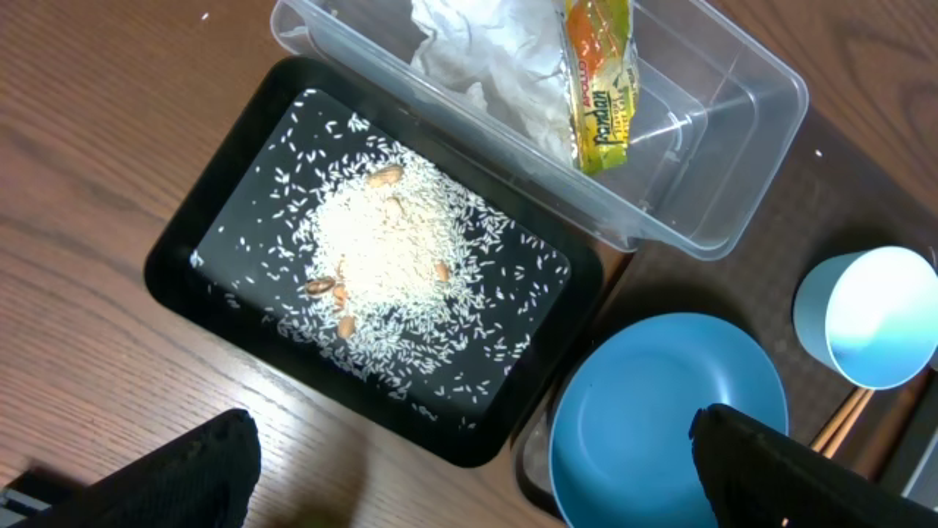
Find: distance between gripper tips and the black tray at (181,286). Answer: The gap is 12.5in.
